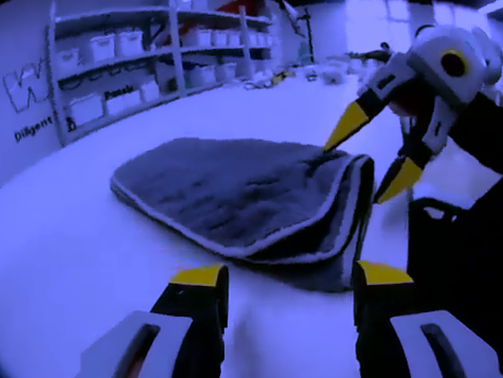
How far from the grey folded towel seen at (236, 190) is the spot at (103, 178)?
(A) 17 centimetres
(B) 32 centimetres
(B) 32 centimetres
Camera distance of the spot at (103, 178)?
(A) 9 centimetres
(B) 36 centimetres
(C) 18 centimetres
(B) 36 centimetres
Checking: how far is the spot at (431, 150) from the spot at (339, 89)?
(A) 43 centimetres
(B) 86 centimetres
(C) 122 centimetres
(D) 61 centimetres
(B) 86 centimetres
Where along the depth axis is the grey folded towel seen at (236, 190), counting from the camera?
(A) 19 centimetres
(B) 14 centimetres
(A) 19 centimetres
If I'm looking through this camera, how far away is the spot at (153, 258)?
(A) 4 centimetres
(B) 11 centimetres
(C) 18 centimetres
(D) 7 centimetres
(C) 18 centimetres
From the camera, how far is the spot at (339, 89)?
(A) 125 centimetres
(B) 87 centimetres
(B) 87 centimetres
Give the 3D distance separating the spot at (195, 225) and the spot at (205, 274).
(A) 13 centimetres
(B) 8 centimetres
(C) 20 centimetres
(B) 8 centimetres
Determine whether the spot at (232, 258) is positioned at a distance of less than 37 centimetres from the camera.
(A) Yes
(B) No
(A) Yes
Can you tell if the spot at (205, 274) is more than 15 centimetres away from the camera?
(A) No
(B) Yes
(A) No
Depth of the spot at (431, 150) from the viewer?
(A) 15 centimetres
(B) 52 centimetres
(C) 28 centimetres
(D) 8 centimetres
(A) 15 centimetres
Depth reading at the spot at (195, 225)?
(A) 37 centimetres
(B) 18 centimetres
(B) 18 centimetres
